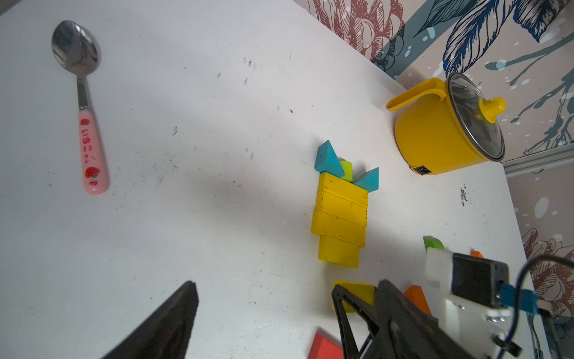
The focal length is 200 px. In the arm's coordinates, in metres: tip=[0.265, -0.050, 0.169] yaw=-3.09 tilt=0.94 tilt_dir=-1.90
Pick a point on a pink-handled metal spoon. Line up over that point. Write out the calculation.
Pink-handled metal spoon: pixel (84, 108)
Where the gripper would land: (221, 273)
Error right in the image ≈ -0.155 m
Error up in the image ≈ 0.146 m
Image right, in the arm's axes = (cos(yaw), sin(yaw)) = (cos(-3.09), sin(-3.09)) = (-0.999, -0.052)
Image up, in the arm's axes = (-sin(yaw), cos(yaw)) = (0.052, -0.999)
Move = error right · image right + error up · image up = -0.155 · (-0.999, -0.052) + 0.146 · (0.052, -0.999) = (0.162, -0.138) m
Target = tip + move = (0.265, -0.050) + (0.162, -0.138) = (0.427, -0.188) m
Length of the move = √(0.162² + (-0.138)²) = 0.213 m
Lined up to begin with (within 0.02 m)? 0.213 ≥ 0.02, so no
